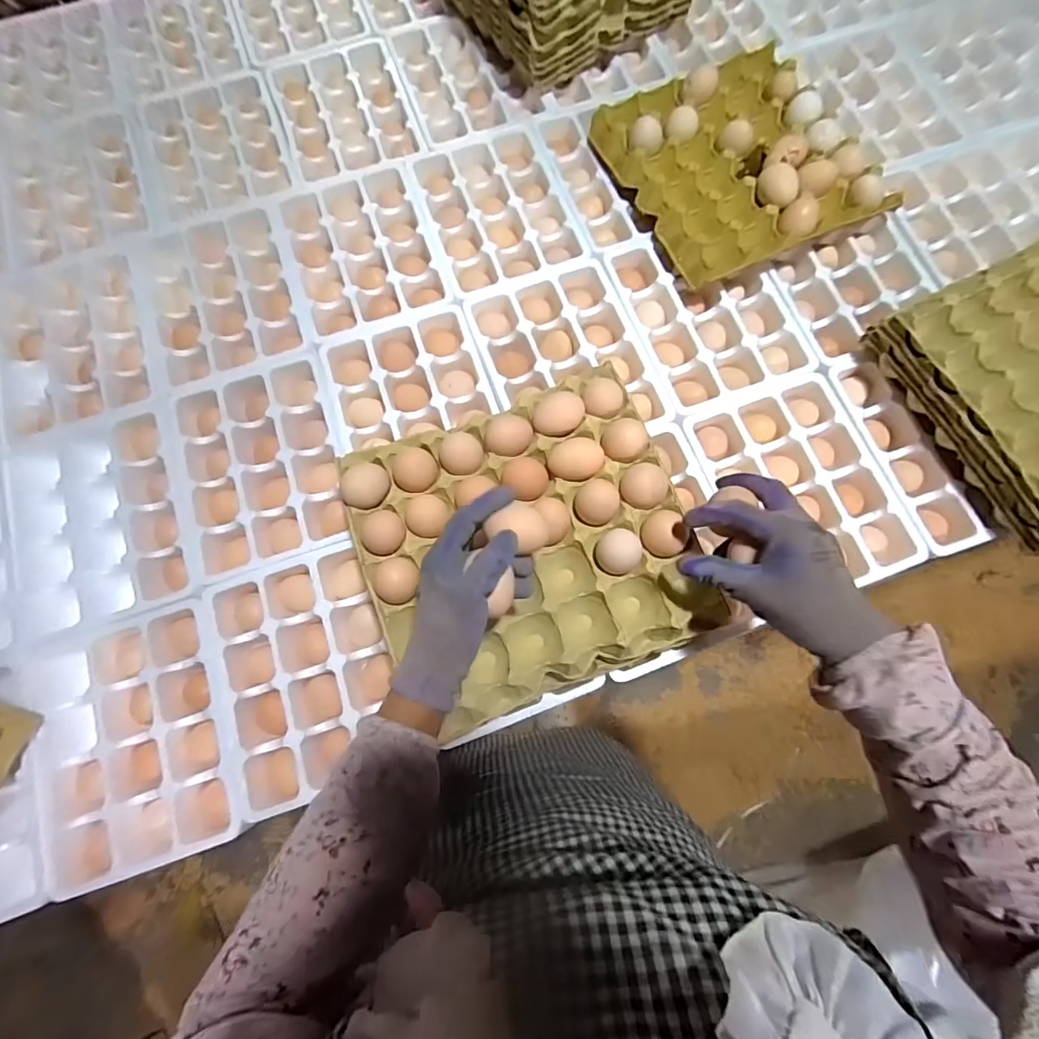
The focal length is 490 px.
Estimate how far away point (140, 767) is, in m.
0.488
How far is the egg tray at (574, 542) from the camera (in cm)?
46.5
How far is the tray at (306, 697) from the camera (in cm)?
53.0
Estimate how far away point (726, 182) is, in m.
0.597
